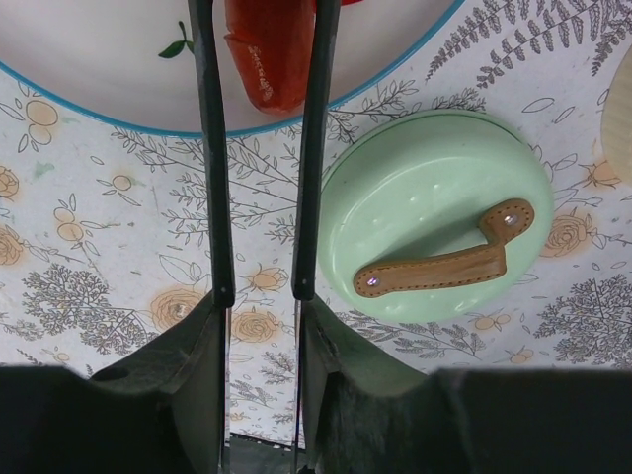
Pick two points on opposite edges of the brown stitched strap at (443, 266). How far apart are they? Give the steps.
Actual span ≈ 6.9 cm
Edge pixels: (383, 295), (529, 226)
Span in the image = √((529 - 383)² + (295 - 226)²) = 161 px
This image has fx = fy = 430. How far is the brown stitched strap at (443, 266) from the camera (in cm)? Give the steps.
Depth = focal length × actual span / span in the image = 430 × 6.9 / 161 = 18.4 cm
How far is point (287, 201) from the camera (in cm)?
20.5
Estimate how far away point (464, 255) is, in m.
0.17
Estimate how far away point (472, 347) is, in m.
0.27
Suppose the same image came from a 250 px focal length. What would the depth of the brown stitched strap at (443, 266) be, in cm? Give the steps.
Depth = focal length × actual span / span in the image = 250 × 6.9 / 161 = 10.7 cm
